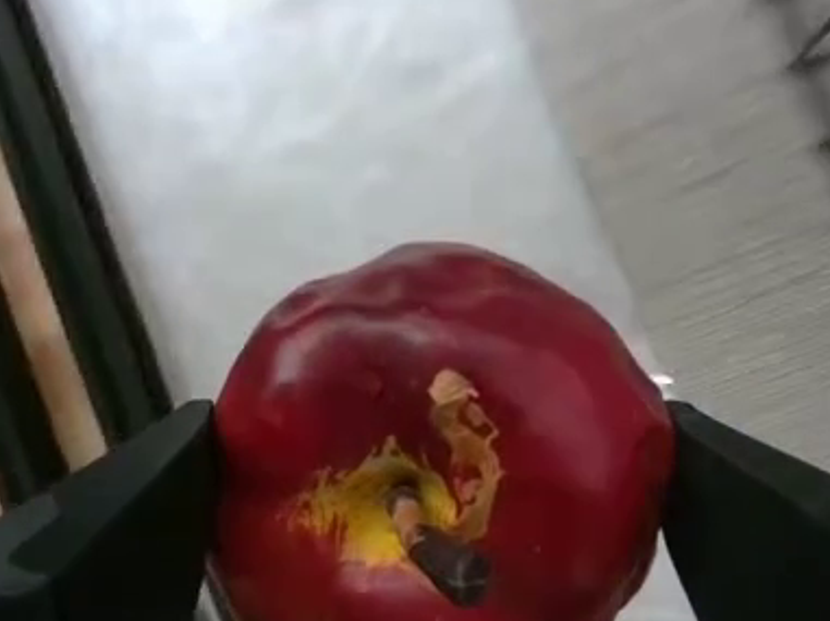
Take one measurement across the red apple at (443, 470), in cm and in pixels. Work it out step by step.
True size ≈ 5.7 cm
Edge pixels: (225, 470), (669, 470)
Apparent size = 669 - 225 = 444 px
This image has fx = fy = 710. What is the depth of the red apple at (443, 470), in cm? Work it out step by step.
Depth = focal length × true size / apparent size = 710 × 5.7 / 444 = 9.1 cm
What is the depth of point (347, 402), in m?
0.086
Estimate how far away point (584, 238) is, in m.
0.229
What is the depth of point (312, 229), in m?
0.249
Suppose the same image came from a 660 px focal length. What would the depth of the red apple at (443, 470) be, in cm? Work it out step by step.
Depth = focal length × true size / apparent size = 660 × 5.7 / 444 = 8.5 cm
